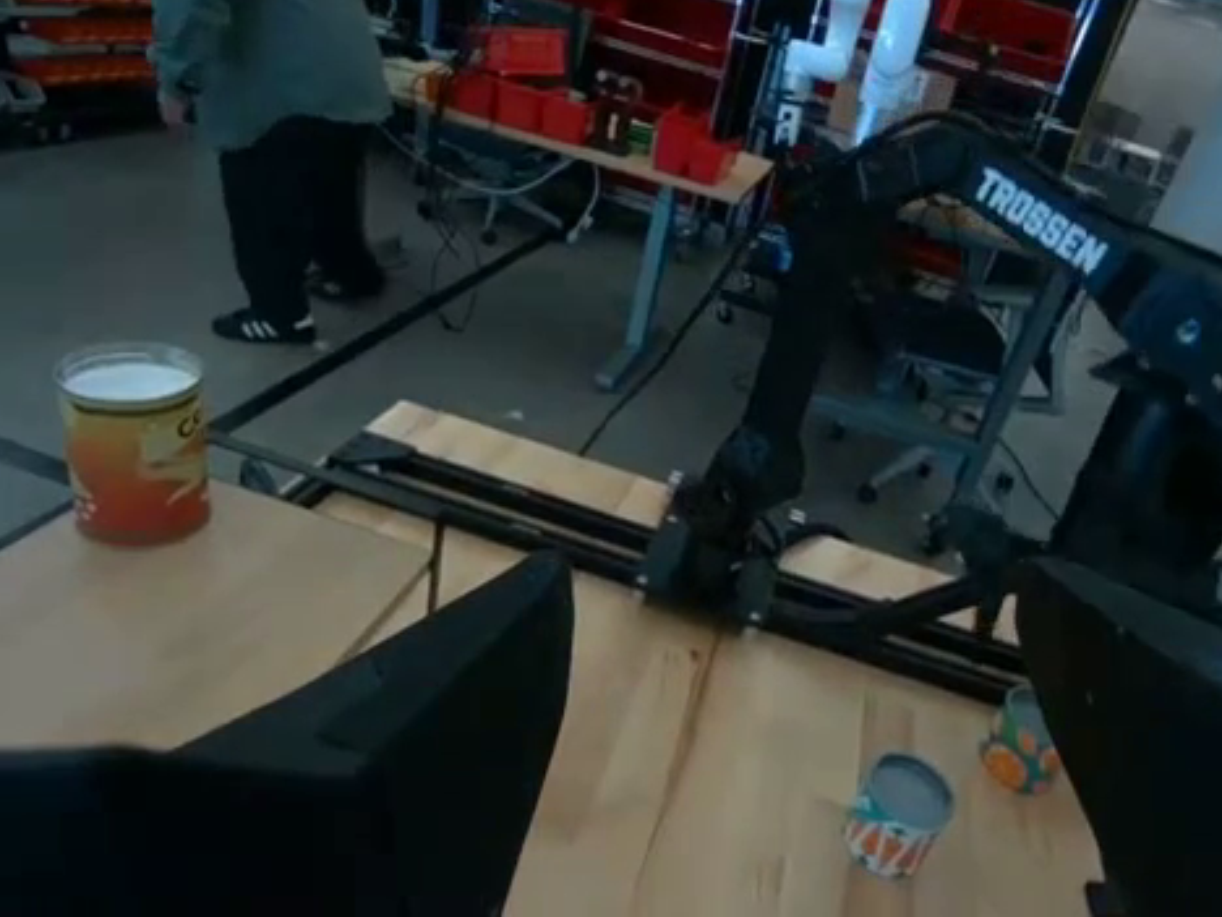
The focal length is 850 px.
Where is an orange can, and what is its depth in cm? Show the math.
Position in the image: (131, 445)
Edge pixels: (127, 342), (138, 543)
Apparent size = √((138 - 127)² + (543 - 342)²) = 201 px
Real size ≈ 11.5 cm
Distance from the camera = focal length × real size / apparent size = 850 × 11.5 / 201 = 48.6 cm
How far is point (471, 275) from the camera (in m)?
3.640
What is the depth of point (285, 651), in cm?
44.6
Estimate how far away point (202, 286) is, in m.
3.022
